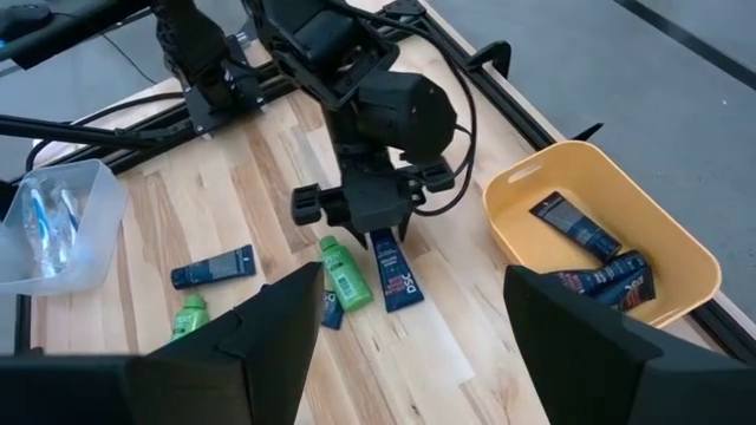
Prompt: Starting a slow upward pan at the bottom of the picture, which would a viewer see before the other: the dark navy tube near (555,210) or the green bottle near (350,287)?
Options: the dark navy tube | the green bottle
Response: the green bottle

Prompt: If you slide a sheet of paper up over the printed photo from its bottom edge, which of the green bottle near (350,287) or the dark navy tube gets hidden first?
Options: the dark navy tube | the green bottle
Response: the green bottle

Prompt: To find the dark navy tube in a copy of this photo rotated 180 degrees, should you look on the right or left?
Options: right | left
Response: left

Prompt: If the green bottle near (350,287) tows the dark navy tube behind it, which way is the pair heading in the image, left or right?
Options: left | right
Response: left

